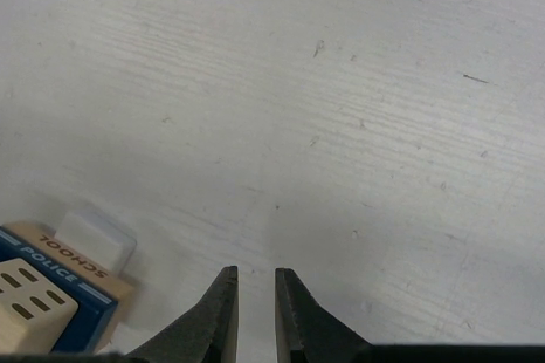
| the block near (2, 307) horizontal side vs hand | Left. |
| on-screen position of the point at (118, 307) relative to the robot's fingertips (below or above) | Below. |
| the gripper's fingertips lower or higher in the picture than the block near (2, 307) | Higher. |
